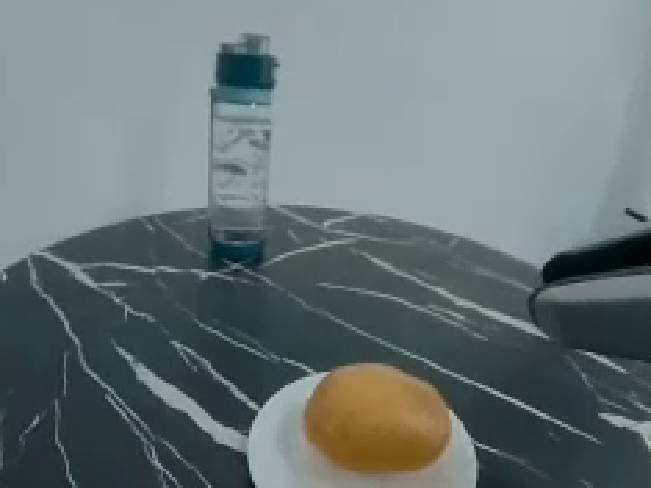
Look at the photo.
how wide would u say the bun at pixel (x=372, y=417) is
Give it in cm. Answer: 9.0
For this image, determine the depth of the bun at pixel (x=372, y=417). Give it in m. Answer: 0.236
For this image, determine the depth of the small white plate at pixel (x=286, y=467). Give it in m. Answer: 0.245
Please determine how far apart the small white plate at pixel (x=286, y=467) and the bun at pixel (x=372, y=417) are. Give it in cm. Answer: 6.6
